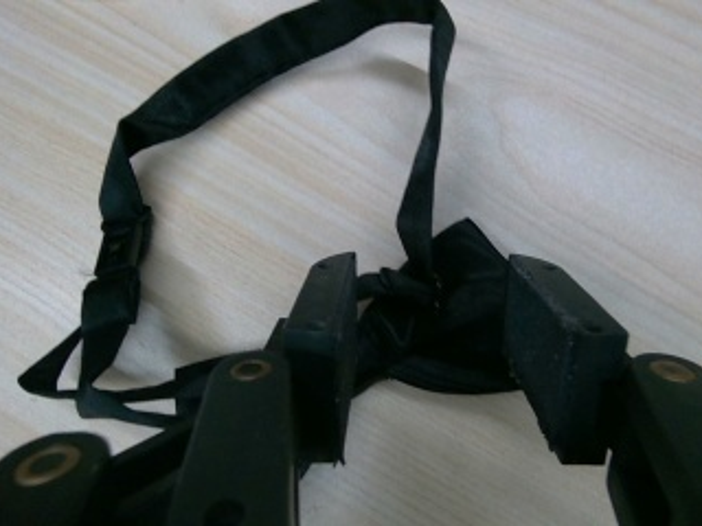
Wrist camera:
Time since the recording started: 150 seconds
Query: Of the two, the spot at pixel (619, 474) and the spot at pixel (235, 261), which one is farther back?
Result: spot at pixel (235, 261)
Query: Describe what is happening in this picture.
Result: A black bow tie with a looped neck strap lies on a pale, wood-grained surface. The two dark jaws of a gripper reach in from the bottom of the picture, one on each side of the bow.
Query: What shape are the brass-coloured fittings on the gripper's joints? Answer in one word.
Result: Round
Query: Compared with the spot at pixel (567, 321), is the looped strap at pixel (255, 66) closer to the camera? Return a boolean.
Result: False
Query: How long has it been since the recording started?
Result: It has been 150 seconds since the recording started.
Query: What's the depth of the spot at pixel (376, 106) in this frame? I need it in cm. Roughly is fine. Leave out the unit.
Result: 14
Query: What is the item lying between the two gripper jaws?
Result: A black bow tie
